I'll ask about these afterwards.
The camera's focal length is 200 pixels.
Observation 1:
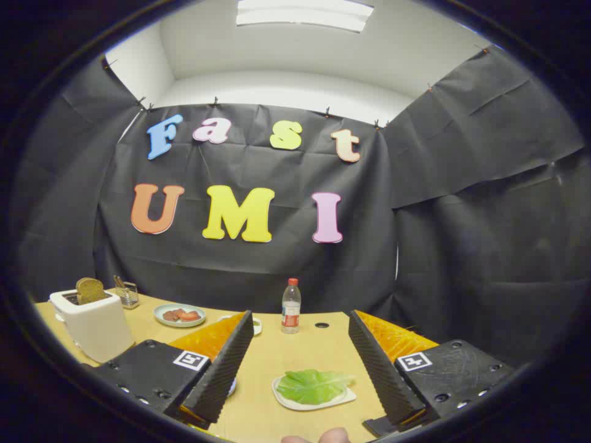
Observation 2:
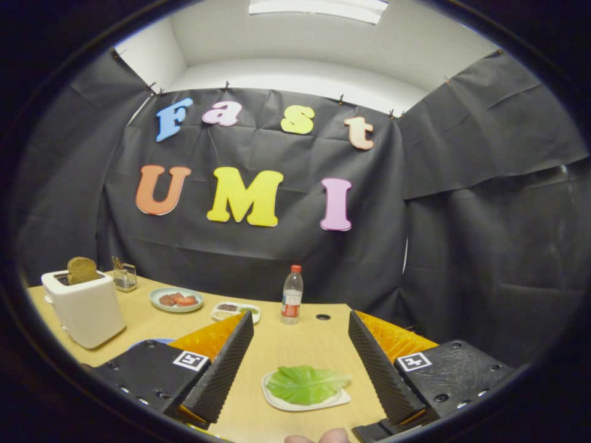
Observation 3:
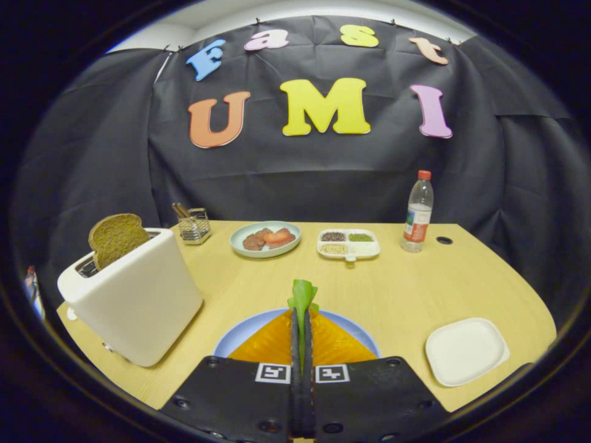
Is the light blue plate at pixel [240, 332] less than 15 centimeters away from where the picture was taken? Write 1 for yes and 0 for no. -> 0
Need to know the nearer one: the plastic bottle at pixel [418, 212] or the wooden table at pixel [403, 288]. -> wooden table
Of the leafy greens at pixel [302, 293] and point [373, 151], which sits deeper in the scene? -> point [373, 151]
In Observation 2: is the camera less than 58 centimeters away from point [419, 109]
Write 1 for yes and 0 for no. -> 0
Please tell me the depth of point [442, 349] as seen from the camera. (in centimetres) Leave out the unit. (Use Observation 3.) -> 15.3
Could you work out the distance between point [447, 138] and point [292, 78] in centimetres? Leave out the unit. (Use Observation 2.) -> 116.5
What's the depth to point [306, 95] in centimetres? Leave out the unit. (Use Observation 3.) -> 65.5
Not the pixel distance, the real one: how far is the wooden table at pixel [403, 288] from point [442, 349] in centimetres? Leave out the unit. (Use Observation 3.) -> 17.7
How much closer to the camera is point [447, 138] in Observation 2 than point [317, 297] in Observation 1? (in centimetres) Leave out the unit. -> 32.9
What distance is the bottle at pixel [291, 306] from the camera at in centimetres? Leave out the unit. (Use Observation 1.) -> 58.4
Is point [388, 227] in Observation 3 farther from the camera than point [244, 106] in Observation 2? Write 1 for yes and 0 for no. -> 0
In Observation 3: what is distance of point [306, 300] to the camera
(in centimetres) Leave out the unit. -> 13.9
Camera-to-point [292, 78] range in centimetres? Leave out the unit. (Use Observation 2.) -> 108.7
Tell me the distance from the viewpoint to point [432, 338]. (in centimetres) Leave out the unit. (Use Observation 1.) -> 56.1
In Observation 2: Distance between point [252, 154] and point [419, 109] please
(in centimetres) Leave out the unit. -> 103.0
